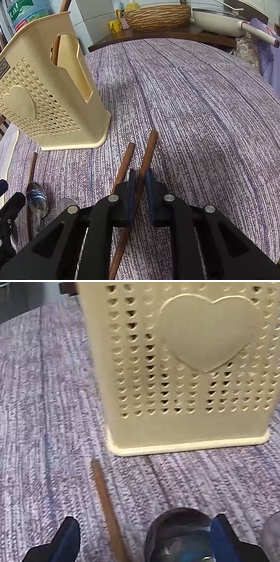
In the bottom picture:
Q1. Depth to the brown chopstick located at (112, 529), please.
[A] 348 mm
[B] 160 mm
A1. B

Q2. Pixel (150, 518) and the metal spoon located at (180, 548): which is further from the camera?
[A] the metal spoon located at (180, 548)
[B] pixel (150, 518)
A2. B

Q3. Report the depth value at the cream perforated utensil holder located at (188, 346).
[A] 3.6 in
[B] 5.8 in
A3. B

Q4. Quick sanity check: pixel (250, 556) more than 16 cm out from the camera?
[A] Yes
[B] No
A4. B

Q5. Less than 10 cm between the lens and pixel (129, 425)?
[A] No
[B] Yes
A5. A

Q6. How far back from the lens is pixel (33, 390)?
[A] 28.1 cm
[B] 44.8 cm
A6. A

